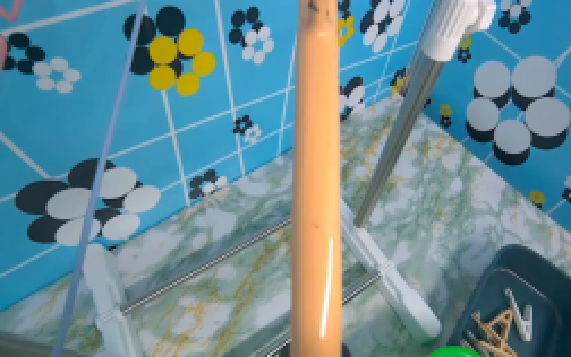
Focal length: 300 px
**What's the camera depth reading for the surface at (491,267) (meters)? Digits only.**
0.465

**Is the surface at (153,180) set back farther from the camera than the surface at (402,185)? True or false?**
False.

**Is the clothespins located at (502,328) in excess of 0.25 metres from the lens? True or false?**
True.

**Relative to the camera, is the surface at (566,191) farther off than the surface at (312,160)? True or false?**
True.

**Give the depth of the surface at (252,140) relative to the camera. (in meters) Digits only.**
0.587

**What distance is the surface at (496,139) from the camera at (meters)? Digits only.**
0.682

